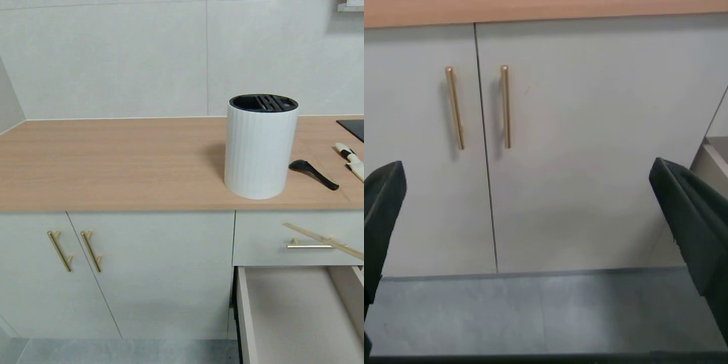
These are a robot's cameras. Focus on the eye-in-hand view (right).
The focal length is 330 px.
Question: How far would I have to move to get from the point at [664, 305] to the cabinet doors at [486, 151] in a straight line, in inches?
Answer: 27.7 inches

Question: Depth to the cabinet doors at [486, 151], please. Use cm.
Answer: 58.9 centimetres

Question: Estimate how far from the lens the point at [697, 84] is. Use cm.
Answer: 56.1 centimetres

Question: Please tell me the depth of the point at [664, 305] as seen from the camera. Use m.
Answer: 0.963 metres

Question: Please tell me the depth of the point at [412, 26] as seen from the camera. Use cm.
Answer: 42.0 centimetres

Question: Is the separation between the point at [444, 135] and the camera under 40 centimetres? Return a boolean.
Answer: false

